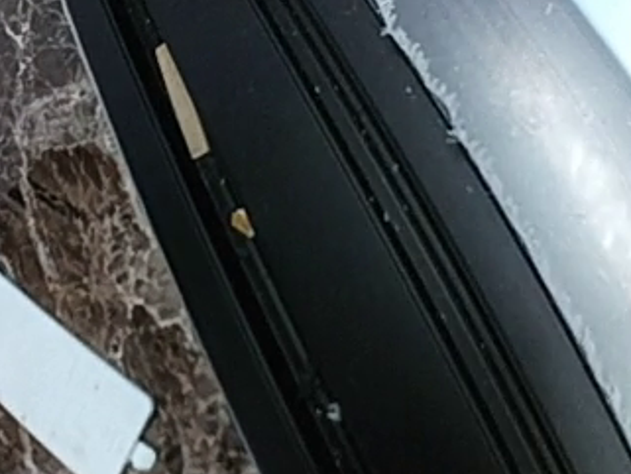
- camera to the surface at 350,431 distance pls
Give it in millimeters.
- 110 mm
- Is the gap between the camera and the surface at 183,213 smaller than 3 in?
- no
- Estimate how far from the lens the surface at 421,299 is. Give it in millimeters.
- 110 mm
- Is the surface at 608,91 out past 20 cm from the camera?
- no
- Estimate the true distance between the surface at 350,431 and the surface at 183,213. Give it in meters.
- 0.05 m
